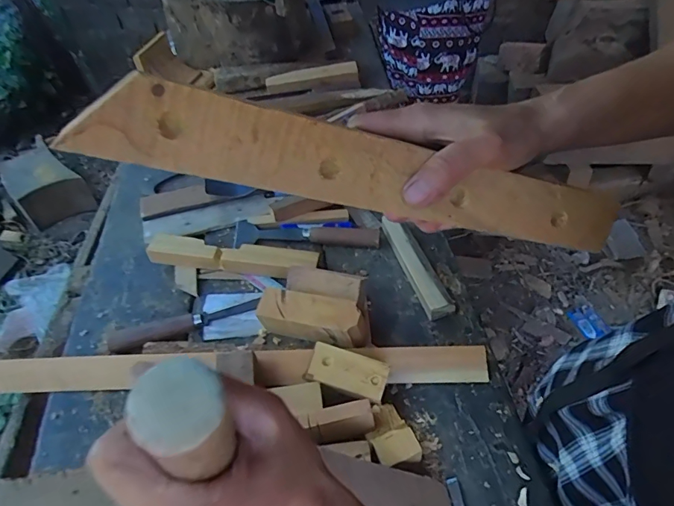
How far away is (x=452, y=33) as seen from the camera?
39.90 inches

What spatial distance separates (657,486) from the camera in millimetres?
295

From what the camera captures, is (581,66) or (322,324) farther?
(581,66)

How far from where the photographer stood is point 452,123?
27.2 centimetres

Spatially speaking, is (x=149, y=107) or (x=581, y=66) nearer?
(x=149, y=107)

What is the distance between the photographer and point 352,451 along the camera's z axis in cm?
50.8

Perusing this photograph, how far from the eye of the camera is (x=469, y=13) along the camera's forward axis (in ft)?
3.252

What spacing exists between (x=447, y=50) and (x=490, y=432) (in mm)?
849

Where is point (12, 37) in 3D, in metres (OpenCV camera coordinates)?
(-1.469, -0.973, 2.007)

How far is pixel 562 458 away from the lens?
49.3cm

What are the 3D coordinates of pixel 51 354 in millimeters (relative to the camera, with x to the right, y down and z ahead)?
(-464, 164, 721)

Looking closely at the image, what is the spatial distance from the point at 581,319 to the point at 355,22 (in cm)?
112.3

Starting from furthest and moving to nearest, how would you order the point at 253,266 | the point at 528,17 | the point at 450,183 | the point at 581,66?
the point at 528,17, the point at 581,66, the point at 253,266, the point at 450,183

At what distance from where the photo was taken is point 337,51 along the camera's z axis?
1.202 metres

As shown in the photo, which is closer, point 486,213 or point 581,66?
point 486,213

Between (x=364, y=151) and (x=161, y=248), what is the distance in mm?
585

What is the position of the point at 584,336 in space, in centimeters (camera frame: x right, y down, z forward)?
(73.0, 24.7, 130.6)

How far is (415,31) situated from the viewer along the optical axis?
1.022 metres

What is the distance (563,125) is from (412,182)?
115 mm

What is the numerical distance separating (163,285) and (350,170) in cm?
59.5

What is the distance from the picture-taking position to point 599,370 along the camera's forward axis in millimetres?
434

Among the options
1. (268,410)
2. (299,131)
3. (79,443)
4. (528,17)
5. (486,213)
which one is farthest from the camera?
(528,17)

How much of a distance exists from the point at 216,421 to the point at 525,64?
1.912 meters
